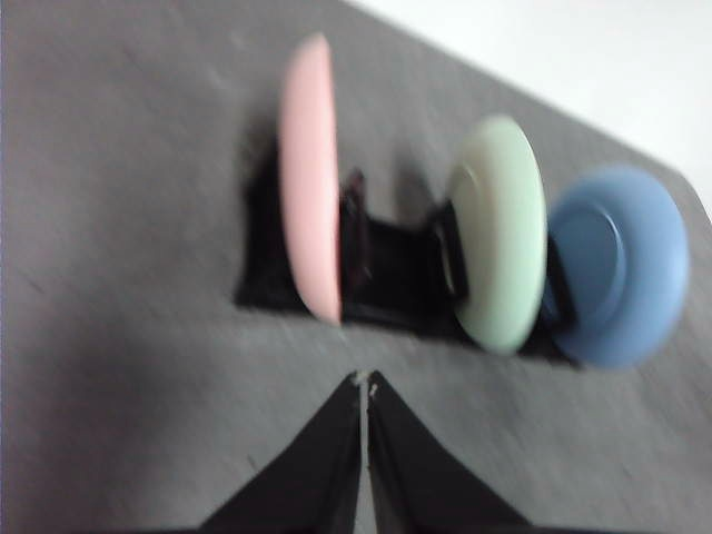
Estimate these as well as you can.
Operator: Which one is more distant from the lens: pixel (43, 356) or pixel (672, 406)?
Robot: pixel (672, 406)
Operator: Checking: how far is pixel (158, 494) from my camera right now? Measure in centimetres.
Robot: 30.3
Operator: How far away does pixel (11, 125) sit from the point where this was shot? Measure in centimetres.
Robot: 36.5
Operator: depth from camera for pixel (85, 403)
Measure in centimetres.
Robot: 30.5
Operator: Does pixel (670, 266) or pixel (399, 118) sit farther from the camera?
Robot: pixel (399, 118)
